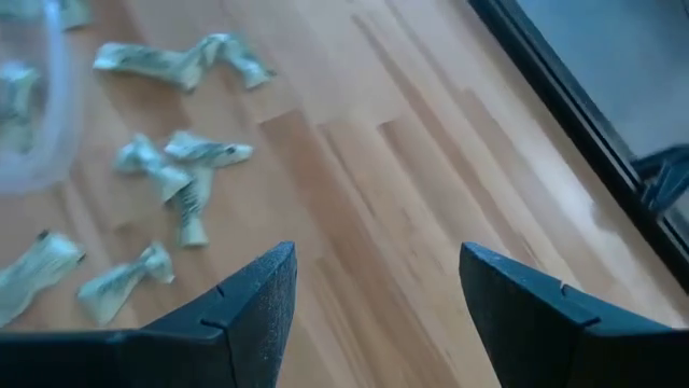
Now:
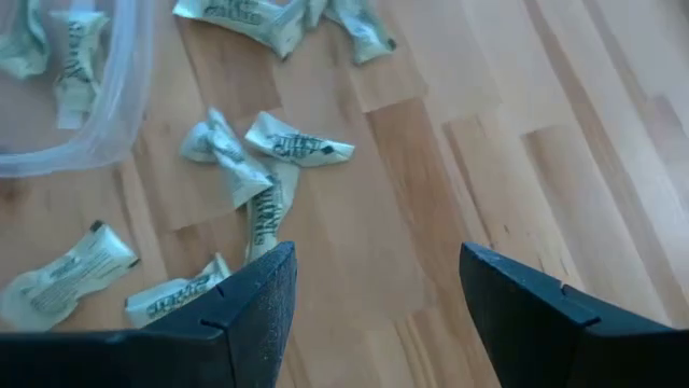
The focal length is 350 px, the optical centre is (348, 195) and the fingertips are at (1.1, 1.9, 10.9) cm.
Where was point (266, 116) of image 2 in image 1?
[181, 133]
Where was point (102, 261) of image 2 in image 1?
[52, 260]
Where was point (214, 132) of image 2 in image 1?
[139, 149]
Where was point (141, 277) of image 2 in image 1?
[89, 268]
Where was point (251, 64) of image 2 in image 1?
[163, 98]
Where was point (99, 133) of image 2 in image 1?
[41, 158]
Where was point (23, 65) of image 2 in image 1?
out of view
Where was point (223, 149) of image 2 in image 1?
[148, 161]
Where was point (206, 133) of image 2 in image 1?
[132, 151]
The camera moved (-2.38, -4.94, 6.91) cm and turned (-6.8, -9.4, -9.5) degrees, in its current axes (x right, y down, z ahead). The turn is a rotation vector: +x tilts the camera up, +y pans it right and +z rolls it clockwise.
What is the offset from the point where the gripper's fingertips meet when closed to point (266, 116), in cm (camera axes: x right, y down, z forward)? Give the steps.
Same point in image 1: (181, 133)
Lens distortion: small
Corrected for the turn = (181, 133) rotated by (6.8, 9.4, 9.5) degrees = (258, 73)
Parallax in y = 73 - 116 = -43 px
Pixels from centre = 73 - 195 = -122 px
Depth = (focal length * move down - pixels from centre * move ahead) / parallax = (350 * (-4.94) - (-122) * 6.91) / (-43) = (-1729 - (-843.02)) / (-43) = -885.98 / (-43) = 20.6 cm
Right of the camera = (x - centre x) * depth / focal length = (266 - 348) * 20.6 / 350 = -4.8 cm
Down from the camera = (y - centre y) * depth / focal length = (116 - 195) * 20.6 / 350 = -4.6 cm
From the fingertips = (right, down, depth) - fingertips = (-4.8, -4.6, 20.6) - (1.1, 1.9, 10.9) = (-5.9, -6.5, 9.7) cm
Would closing now pinch that exact spot? no
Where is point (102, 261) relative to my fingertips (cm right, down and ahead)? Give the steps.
Same point in image 1: (52, 260)
Lens distortion: small
Corrected for the turn = (52, 260) rotated by (6.8, 9.4, 9.5) degrees = (138, 174)
Parallax in y = 174 - 261 = -87 px
Pixels from centre = 174 - 195 = -21 px
Depth = (focal length * move down - pixels from centre * move ahead) / parallax = (350 * (-4.94) - (-21) * 6.91) / (-87) = (-1729 - (-145.11)) / (-87) = -1583.89 / (-87) = 18.2 cm
Right of the camera ~ -13.0 cm
Down from the camera ~ 3.5 cm
From the fingertips = (right, down, depth) - fingertips = (-13.0, 3.5, 18.2) - (1.1, 1.9, 10.9) = (-14.1, 1.6, 7.3) cm
Would closing now pinch that exact spot? no
